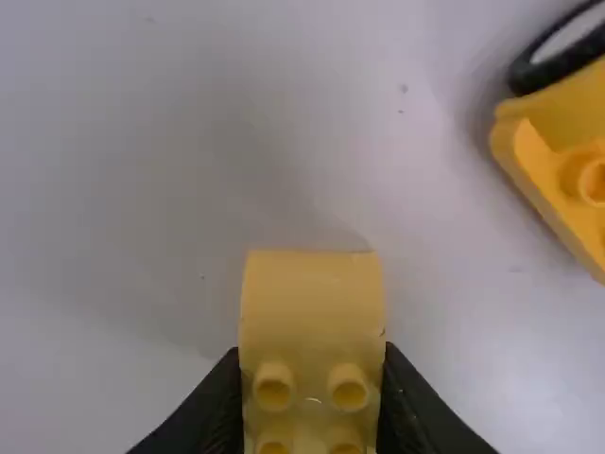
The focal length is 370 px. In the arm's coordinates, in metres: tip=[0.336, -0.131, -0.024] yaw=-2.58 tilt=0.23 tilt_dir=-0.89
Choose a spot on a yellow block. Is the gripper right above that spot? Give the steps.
Yellow block: at (312, 306)
Where the gripper would land: (312, 364)
Error right in the image ≈ 0.000 m
Error up in the image ≈ 0.023 m
Image right, in the arm's axes = (cos(yaw), sin(yaw)) = (cos(-2.58), sin(-2.58)) = (-0.846, -0.533)
Image up, in the arm's axes = (-sin(yaw), cos(yaw)) = (0.533, -0.846)
Move = error right * image right + error up * image up = 0.000 * (-0.846, -0.533) + 0.023 * (0.533, -0.846) = (0.012, -0.019) m
New position = tip + move = (0.336, -0.131) + (0.012, -0.019) = (0.348, -0.150) m
Length of the move = sqrt(0.012^2 + (-0.019)^2) = 0.022 m
Lined up (within 0.02 m)? 0.022 >= 0.02, so no
